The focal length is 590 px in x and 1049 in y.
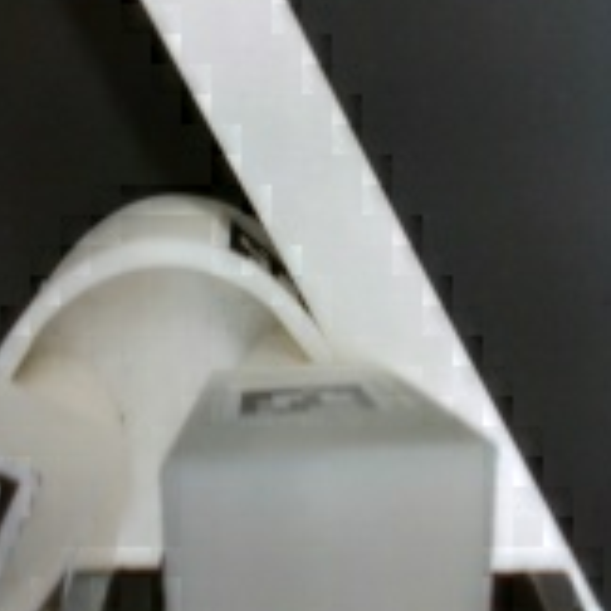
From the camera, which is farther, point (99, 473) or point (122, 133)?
point (122, 133)

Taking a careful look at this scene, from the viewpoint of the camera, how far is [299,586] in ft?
0.220

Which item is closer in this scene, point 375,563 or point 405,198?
point 375,563

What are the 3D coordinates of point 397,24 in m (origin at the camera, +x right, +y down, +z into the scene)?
(0.023, -0.040, 0.151)

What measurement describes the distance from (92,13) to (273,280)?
0.061m

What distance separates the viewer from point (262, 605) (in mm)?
67

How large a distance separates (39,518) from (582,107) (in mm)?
139

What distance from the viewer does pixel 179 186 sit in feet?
0.496

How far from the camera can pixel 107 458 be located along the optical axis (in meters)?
0.129

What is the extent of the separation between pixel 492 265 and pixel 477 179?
1.4 cm

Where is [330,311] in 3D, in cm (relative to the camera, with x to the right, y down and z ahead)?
(0.5, 0.1, 12.7)

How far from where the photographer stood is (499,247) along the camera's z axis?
0.161 m

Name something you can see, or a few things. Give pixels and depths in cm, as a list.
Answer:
- held leg (322, 563): 6.7 cm
- seat (133, 292): 14.3 cm

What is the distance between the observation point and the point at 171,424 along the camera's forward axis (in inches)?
5.91

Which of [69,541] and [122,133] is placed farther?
[122,133]

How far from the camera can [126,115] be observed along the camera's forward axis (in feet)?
0.484

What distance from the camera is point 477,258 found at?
0.527 feet

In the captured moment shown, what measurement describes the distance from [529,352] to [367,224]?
6.5cm
